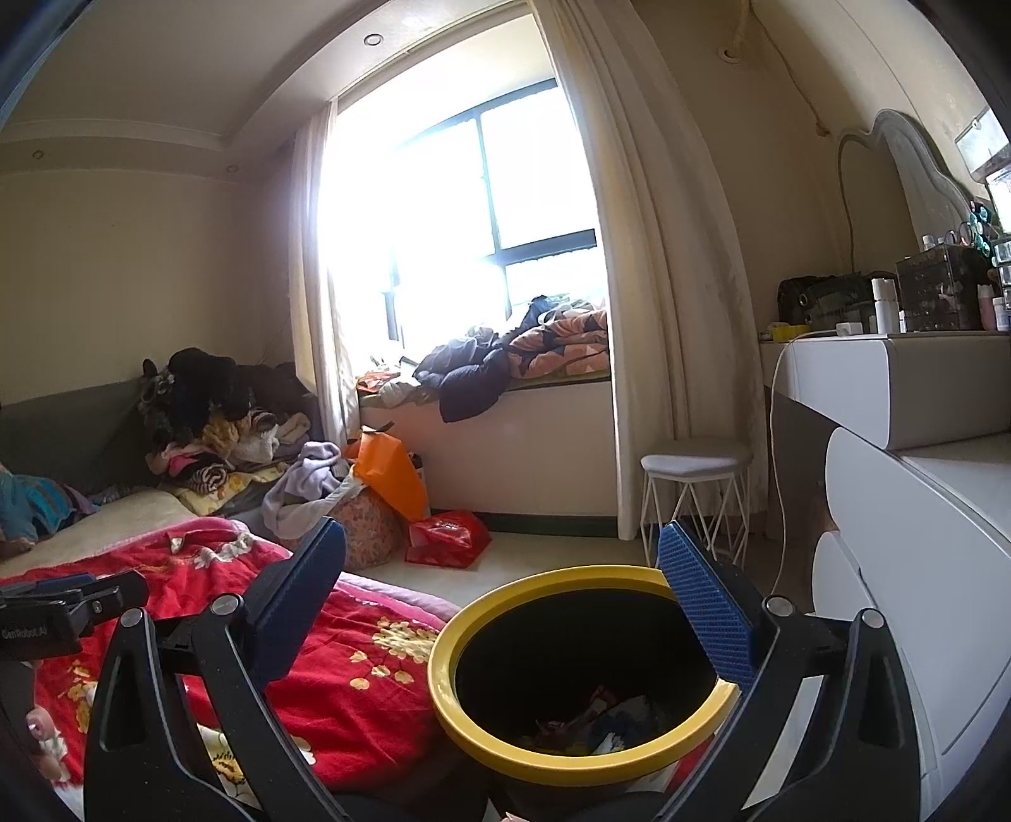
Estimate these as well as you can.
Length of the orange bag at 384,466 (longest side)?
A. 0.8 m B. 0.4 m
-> B.
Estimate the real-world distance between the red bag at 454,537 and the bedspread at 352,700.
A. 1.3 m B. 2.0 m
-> A.
